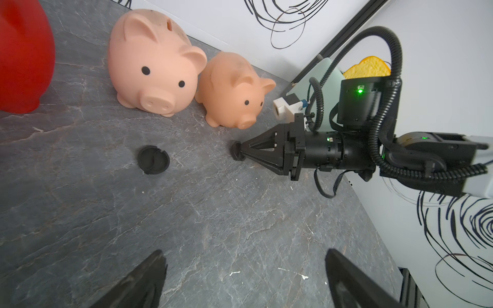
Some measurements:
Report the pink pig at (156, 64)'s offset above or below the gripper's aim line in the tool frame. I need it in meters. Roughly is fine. up by 0.09
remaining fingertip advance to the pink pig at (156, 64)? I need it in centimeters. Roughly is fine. 14
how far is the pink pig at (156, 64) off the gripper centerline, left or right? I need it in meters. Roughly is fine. left by 0.09
